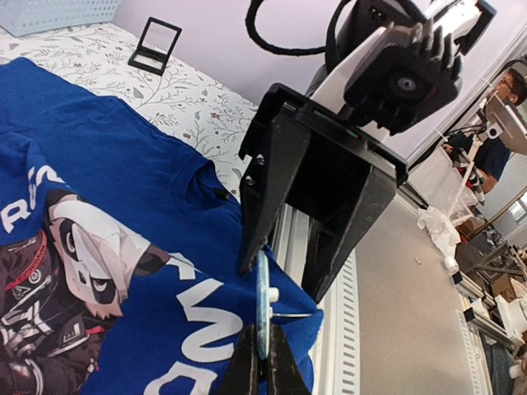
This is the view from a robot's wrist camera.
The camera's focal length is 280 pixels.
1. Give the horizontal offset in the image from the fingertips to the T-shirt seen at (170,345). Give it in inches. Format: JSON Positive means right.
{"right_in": -1.7}
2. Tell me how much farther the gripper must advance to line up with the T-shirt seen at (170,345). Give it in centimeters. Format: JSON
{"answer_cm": 1.2}
